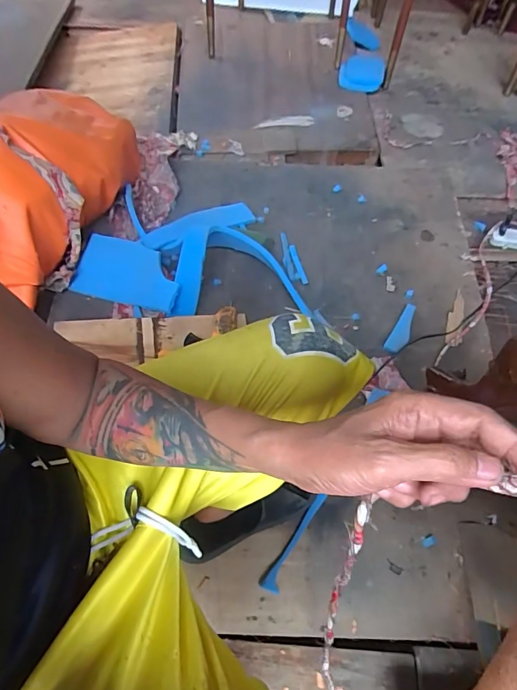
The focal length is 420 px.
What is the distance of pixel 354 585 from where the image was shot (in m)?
0.68

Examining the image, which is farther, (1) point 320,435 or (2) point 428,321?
(2) point 428,321

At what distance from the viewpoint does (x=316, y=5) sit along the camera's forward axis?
6.438 ft

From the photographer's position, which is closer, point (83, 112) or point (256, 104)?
point (83, 112)

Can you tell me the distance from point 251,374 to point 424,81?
5.518 feet

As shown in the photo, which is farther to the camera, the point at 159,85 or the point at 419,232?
the point at 159,85

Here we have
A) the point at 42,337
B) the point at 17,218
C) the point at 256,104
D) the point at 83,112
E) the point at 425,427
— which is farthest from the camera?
the point at 256,104

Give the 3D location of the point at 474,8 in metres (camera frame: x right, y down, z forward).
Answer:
(0.837, -1.257, 1.920)

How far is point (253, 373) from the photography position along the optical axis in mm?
418

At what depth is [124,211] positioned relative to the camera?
3.891ft

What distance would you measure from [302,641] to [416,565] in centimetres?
24.7

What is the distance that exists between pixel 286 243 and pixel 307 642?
88.1cm

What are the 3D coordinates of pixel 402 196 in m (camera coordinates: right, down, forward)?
(0.390, -0.380, 1.245)

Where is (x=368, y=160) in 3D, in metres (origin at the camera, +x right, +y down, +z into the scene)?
(0.337, -0.536, 1.426)

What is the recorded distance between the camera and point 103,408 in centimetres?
34.0

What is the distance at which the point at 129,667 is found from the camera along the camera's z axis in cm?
28.8

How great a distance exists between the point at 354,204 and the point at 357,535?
3.391 ft

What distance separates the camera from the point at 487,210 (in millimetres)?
1301

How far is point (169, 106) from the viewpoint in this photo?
1.58 m

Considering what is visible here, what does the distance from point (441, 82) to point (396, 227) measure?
83.2 centimetres

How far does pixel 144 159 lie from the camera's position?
126.1cm

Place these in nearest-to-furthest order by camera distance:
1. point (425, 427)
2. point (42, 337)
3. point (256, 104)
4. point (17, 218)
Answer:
1. point (425, 427)
2. point (42, 337)
3. point (17, 218)
4. point (256, 104)

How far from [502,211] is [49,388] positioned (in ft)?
4.47
